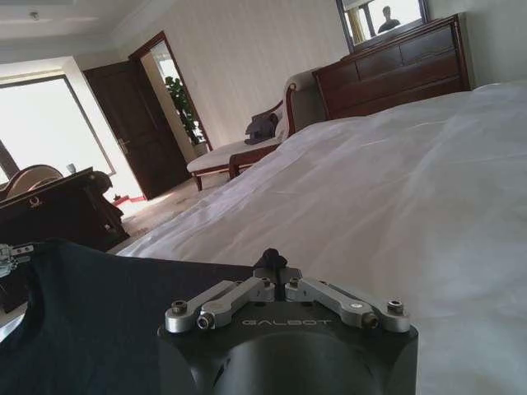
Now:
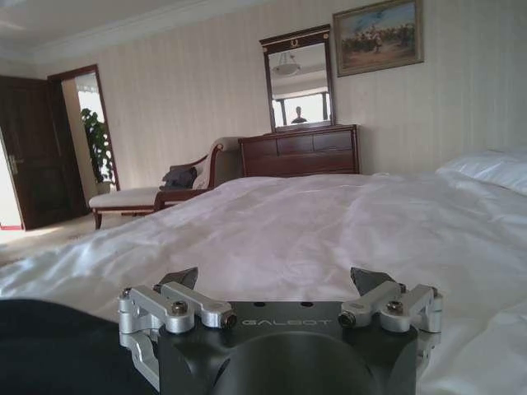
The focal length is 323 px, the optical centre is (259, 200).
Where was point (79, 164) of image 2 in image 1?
[174, 132]
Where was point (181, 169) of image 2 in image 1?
[261, 117]
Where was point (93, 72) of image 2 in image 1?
[162, 40]
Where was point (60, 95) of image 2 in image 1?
[143, 72]
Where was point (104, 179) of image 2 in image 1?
[200, 140]
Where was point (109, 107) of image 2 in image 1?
[183, 70]
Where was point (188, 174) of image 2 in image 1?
[269, 122]
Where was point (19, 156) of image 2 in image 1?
[126, 138]
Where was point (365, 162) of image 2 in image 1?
[477, 59]
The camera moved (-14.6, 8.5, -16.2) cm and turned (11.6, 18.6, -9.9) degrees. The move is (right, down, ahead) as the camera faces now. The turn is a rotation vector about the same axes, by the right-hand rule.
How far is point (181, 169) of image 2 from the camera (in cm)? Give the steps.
In image 1: (261, 117)
Lens distortion: small
Corrected for the turn = (261, 117) rotated by (-11.6, -18.6, 9.9) degrees = (164, 175)
Disparity in x = 164 - 181 = -17 px
Pixels from centre = 164 - 259 = -95 px
Depth = (focal length * move right - pixels from centre * move ahead) / disparity = (323 * (-14.6) - (-95) * (-16.2)) / (-17) = (-4715.8 - 1539) / (-17) = -6254.8 / (-17) = 367.9 cm
